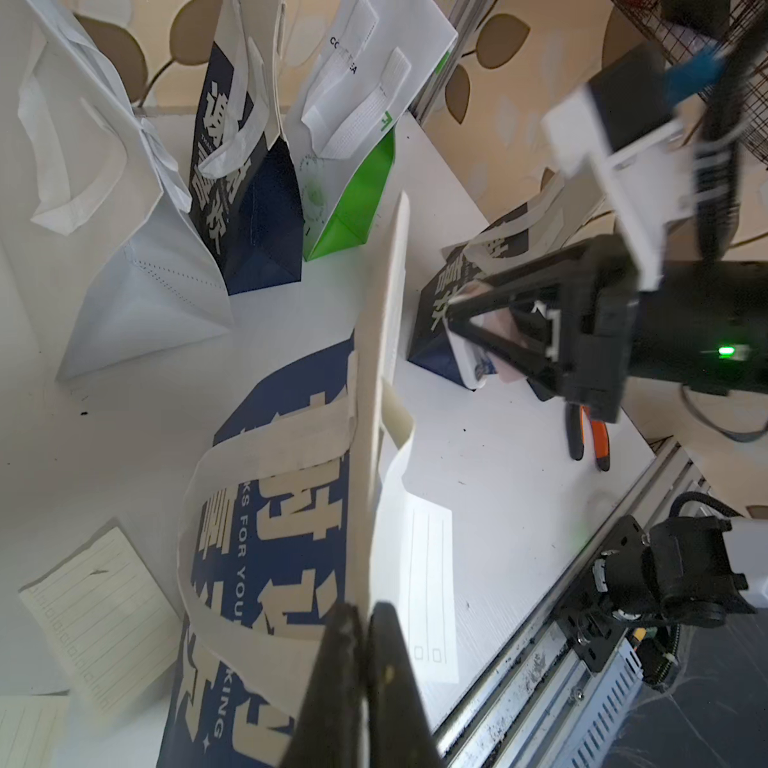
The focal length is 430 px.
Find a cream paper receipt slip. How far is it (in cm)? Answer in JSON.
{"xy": [103, 612], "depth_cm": 31.0}
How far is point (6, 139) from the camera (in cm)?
34.7
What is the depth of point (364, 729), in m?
0.067
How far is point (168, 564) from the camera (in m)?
0.338
